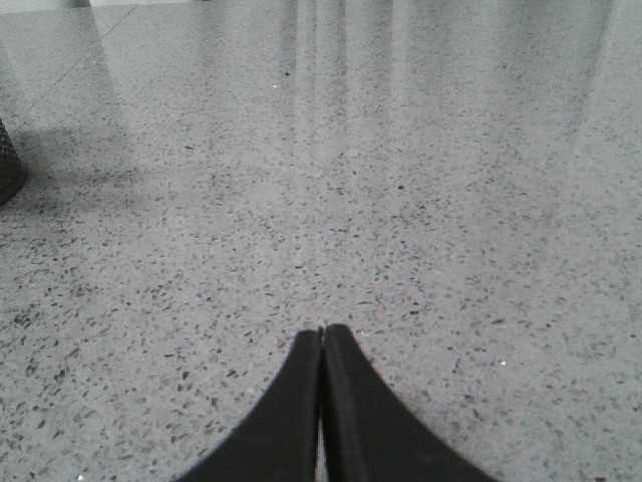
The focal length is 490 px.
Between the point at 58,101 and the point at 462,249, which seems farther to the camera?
the point at 58,101

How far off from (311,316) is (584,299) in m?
0.098

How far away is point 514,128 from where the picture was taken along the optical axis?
0.936ft

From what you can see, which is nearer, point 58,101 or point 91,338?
point 91,338

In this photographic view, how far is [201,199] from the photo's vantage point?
0.800ft

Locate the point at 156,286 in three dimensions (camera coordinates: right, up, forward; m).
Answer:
(-0.067, -0.022, 0.195)

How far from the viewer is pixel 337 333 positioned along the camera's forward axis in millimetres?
109

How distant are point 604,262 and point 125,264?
19.3 centimetres

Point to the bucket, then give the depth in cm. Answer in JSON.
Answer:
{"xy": [9, 165], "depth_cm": 25.2}

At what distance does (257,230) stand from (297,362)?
131mm

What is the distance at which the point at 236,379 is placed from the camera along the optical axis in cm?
15.9

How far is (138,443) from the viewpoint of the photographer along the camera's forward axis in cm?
14.3

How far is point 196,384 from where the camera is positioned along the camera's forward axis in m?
0.158

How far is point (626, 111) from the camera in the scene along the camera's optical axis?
11.58 inches

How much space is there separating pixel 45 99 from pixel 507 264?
336 millimetres

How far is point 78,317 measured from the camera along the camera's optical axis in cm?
18.4

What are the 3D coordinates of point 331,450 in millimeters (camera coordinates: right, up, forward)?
(1, -44, 99)

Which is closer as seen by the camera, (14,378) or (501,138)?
(14,378)
